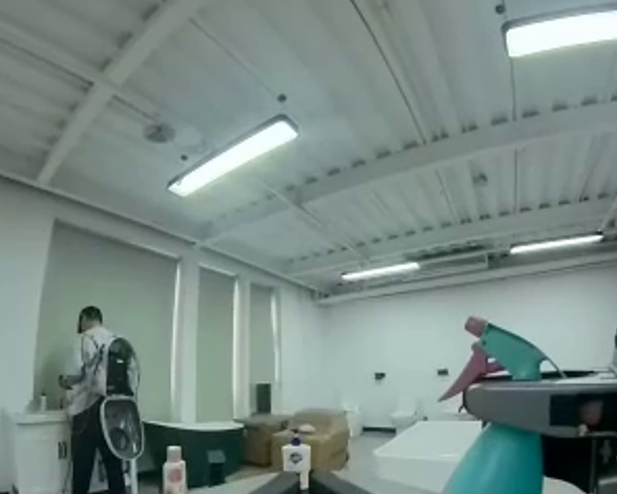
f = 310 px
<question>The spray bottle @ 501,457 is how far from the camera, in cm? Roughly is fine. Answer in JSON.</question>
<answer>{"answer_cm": 16}</answer>
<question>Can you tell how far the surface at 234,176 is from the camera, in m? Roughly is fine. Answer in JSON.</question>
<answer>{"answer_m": 2.80}</answer>
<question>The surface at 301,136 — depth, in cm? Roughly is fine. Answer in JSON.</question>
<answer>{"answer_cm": 237}</answer>
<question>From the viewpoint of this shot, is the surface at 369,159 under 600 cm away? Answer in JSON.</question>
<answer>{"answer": true}</answer>
